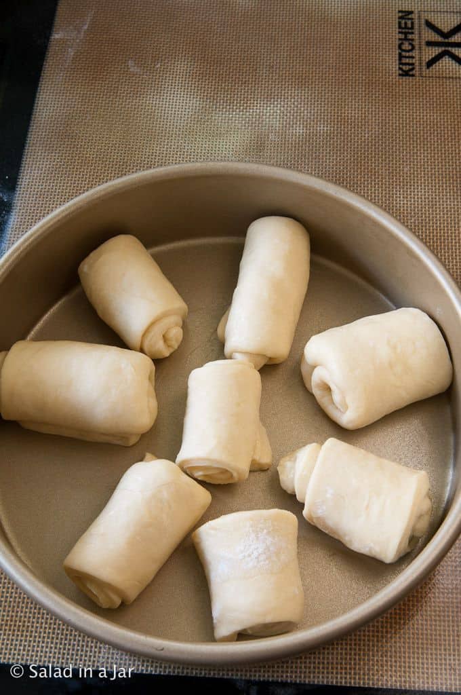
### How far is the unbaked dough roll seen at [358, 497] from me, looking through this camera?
About 478 mm

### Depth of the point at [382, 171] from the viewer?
About 586 mm

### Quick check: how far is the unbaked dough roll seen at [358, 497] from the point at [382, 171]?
About 198 mm

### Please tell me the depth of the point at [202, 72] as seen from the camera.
About 617 mm

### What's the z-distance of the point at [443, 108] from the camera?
About 606 mm

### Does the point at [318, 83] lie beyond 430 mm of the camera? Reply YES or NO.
YES

